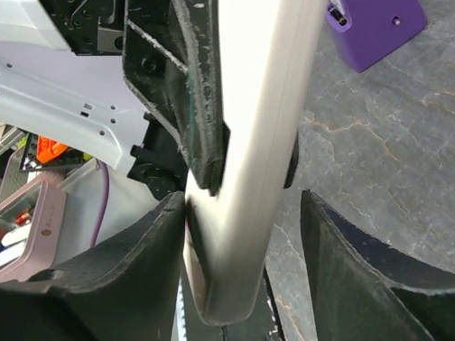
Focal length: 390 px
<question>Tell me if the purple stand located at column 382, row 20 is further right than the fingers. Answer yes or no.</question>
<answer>yes</answer>
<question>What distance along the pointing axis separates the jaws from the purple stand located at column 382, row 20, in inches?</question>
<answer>13.4 inches</answer>
